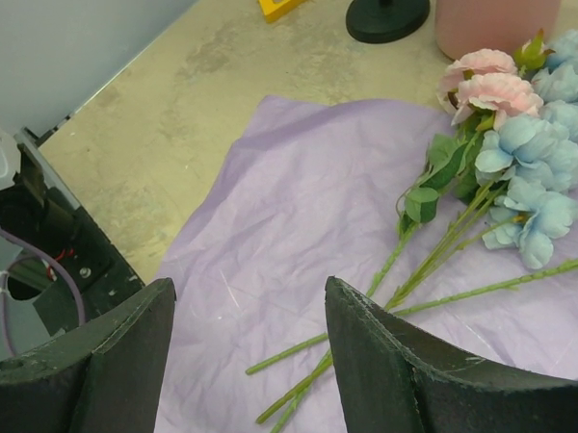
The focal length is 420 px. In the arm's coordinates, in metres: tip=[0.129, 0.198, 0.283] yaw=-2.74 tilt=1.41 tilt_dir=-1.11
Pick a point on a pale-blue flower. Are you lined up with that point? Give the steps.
Pale-blue flower: at (536, 212)
Going straight down, the gripper lands at: (355, 427)
Offset right in the picture ≈ 0.180 m
Offset up in the picture ≈ 0.153 m
Picture right, in the arm's axes = (cos(yaw), sin(yaw)) = (cos(-2.74), sin(-2.74)) = (-0.920, -0.391)
Picture up, in the arm's axes = (-sin(yaw), cos(yaw)) = (0.391, -0.920)
Move = offset right × picture right + offset up × picture up = 0.180 × (-0.920, -0.391) + 0.153 × (0.391, -0.920) = (-0.106, -0.211) m
Goal = tip + move = (0.129, 0.198) + (-0.106, -0.211) = (0.023, -0.013) m
Distance to move = √((-0.106)² + (-0.211)²) = 0.236 m
Lined up (within 0.02 m)? 0.236 ≥ 0.02, so no
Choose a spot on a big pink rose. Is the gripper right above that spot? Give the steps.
Big pink rose: at (499, 93)
Going straight down, the gripper lands at: (355, 427)
Offset right in the picture ≈ 0.175 m
Offset up in the picture ≈ 0.248 m
Picture right, in the arm's axes = (cos(yaw), sin(yaw)) = (cos(-2.74), sin(-2.74)) = (-0.920, -0.391)
Picture up, in the arm's axes = (-sin(yaw), cos(yaw)) = (0.391, -0.920)
Move = offset right × picture right + offset up × picture up = 0.175 × (-0.920, -0.391) + 0.248 × (0.391, -0.920) = (-0.064, -0.297) m
Goal = tip + move = (0.129, 0.198) + (-0.064, -0.297) = (0.065, -0.099) m
Distance to move = √((-0.064)² + (-0.297)²) = 0.304 m
Lined up (within 0.02 m)? 0.304 ≥ 0.02, so no
